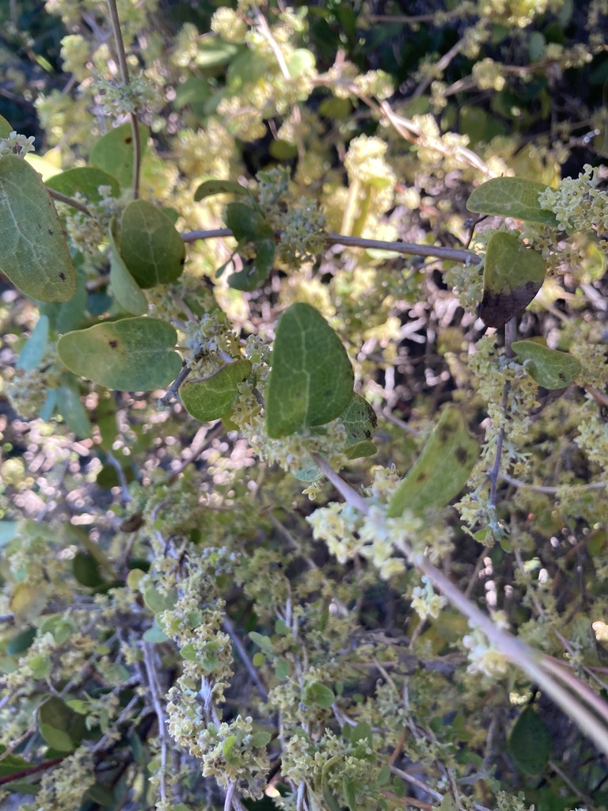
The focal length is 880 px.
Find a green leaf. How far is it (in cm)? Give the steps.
Location: (306, 373)
Endpoints: (300, 430), (311, 306)
Size in pixels = √((311 − 300)² + (430 − 306)²) = 124 px
True size ≈ 3.1 cm
Depth = focal length × true size / size in pixels = 880 × 3.1 / 124 = 22.0 cm
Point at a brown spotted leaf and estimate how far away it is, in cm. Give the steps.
Location: (438, 468)
Endpoints: (396, 517), (465, 427)
Size in pixels = √((465 − 396)² + (517 − 427)²) = 113 px
True size ≈ 2.5 cm
Depth = focal length × true size / size in pixels = 880 × 2.5 / 113 = 19.5 cm
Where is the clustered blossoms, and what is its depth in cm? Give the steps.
Location: (378, 530)
Endpoints: (308, 518), (449, 539)
Size in pixels = √((449 − 308)² + (539 − 518)²) = 143 px
True size ≈ 3.1 cm
Depth = focal length × true size / size in pixels = 880 × 3.1 / 143 = 19.1 cm
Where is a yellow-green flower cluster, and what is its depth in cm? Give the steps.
Location: (486, 652)
Endpoints: (486, 675), (494, 614)
Size in pixels = √((494 − 486)² + (675 − 614)²) = 62 px
True size ≈ 1.3 cm
Depth = focal length × true size / size in pixels = 880 × 1.3 / 62 = 18.5 cm
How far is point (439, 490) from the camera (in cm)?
19.6
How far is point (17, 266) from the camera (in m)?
0.278
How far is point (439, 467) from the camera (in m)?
0.196
